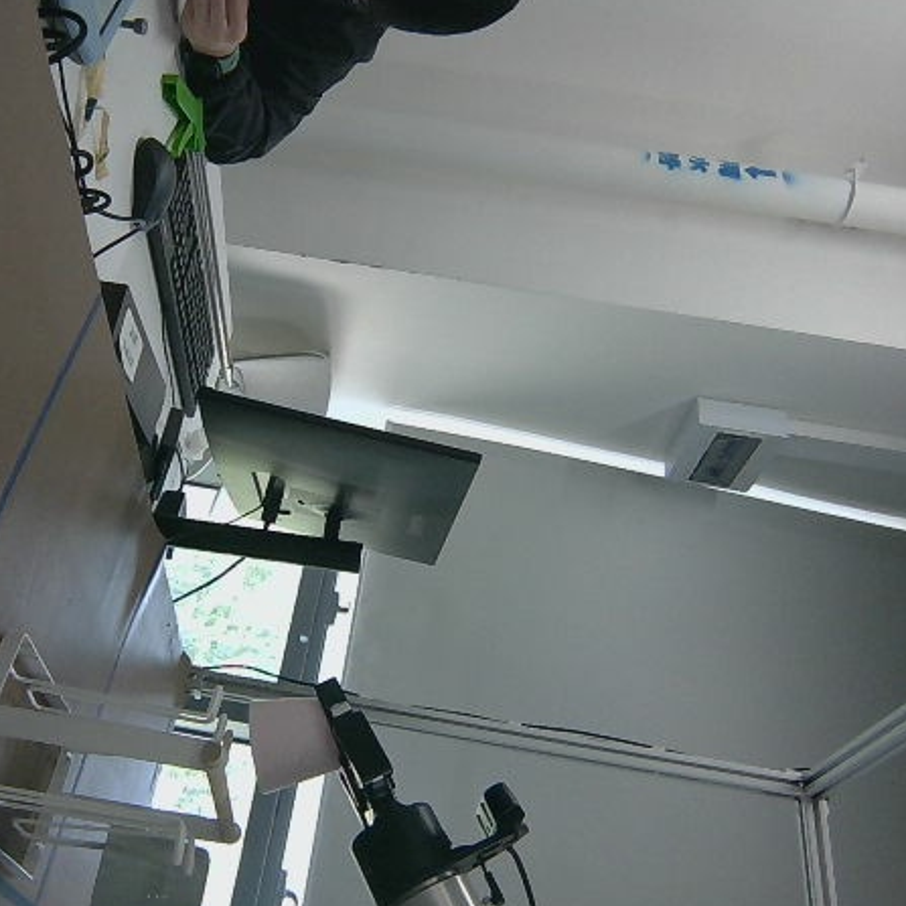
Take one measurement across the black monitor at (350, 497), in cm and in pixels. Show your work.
True size ≈ 31.1 cm
Edges: (215, 465), (452, 522)
Size in the image = sqrt((452 - 215)^2 + (522 - 465)^2) = 244 px
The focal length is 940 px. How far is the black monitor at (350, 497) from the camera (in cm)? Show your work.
Depth = focal length * true size / size in the image = 940 * 31.1 / 244 = 119.8 cm
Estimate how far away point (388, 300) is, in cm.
246.4
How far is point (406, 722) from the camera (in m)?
1.353
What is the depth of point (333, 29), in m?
1.296
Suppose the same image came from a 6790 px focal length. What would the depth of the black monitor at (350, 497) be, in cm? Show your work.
Depth = focal length * true size / size in the image = 6790 * 31.1 / 244 = 865.4 cm
